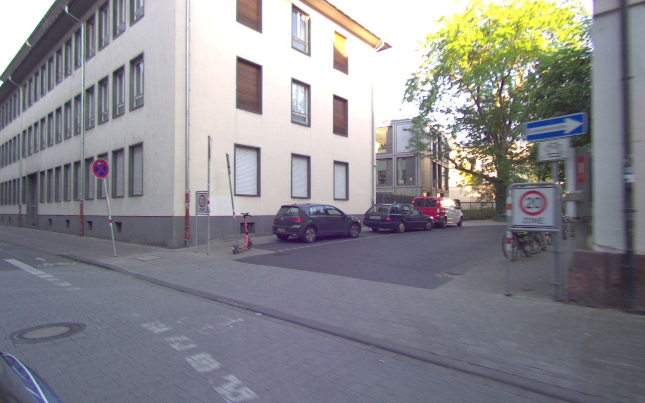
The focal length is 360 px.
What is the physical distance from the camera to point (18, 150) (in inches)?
1154

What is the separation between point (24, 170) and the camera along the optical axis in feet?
91.6

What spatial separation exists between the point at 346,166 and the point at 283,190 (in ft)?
16.9

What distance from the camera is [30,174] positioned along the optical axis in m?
26.1

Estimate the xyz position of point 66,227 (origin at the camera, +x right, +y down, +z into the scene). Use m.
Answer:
(-14.64, 1.45, 20.74)

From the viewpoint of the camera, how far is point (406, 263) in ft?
29.0

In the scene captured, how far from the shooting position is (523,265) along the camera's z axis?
26.7 ft

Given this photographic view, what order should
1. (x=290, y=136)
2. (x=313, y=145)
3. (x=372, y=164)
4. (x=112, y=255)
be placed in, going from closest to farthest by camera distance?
(x=112, y=255) < (x=290, y=136) < (x=313, y=145) < (x=372, y=164)

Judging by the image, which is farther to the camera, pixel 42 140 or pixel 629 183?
pixel 42 140

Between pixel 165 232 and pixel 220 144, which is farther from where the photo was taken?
pixel 220 144

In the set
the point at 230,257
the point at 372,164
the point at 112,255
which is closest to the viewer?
the point at 230,257

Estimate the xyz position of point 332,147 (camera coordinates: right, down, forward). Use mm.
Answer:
(525, -2783, 19282)

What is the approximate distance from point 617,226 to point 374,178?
58.2 feet

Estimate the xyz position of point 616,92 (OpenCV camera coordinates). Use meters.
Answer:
(3.86, -1.39, 4.76)

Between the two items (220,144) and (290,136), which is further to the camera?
(290,136)

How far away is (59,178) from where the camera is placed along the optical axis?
72.6 ft

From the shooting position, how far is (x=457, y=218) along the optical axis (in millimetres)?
23445

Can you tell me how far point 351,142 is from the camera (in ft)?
67.5

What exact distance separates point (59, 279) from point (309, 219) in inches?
309

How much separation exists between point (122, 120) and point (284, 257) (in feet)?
33.2

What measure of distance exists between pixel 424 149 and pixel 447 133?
338 centimetres

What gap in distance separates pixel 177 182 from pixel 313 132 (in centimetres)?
772

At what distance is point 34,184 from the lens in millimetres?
26995
